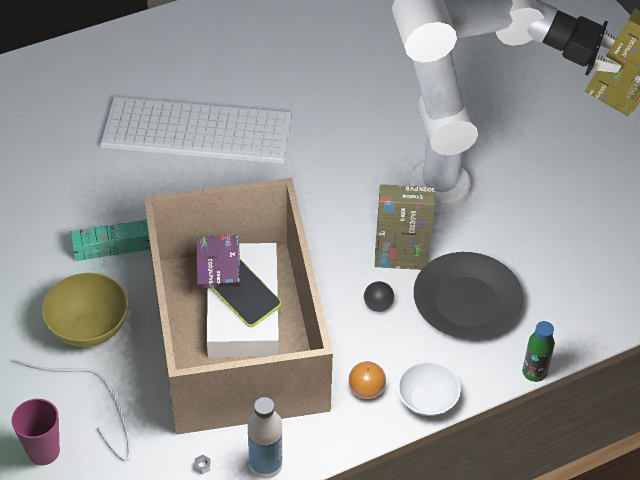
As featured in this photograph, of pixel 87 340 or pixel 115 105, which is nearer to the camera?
pixel 87 340

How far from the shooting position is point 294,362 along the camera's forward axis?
2214mm

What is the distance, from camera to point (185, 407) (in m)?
2.256

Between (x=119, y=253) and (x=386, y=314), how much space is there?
500mm

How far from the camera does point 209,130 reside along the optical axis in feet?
8.965

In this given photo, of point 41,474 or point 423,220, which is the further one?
point 423,220

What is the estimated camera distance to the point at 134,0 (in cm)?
384.4

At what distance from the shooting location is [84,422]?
232.6 cm

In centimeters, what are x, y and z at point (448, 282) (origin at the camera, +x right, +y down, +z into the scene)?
(23.1, 7.6, 251.9)

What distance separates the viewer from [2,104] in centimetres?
279.3

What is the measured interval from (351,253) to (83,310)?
0.494m

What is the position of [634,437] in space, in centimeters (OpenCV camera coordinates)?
(41.4, 26.0, 184.2)

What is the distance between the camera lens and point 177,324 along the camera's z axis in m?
2.452

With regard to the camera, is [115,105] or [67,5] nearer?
[115,105]

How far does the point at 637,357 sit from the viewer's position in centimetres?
329.3

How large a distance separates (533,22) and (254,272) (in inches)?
25.87

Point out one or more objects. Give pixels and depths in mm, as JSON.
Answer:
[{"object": "ball", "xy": [379, 296], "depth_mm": 2441}]

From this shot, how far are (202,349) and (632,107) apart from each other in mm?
883
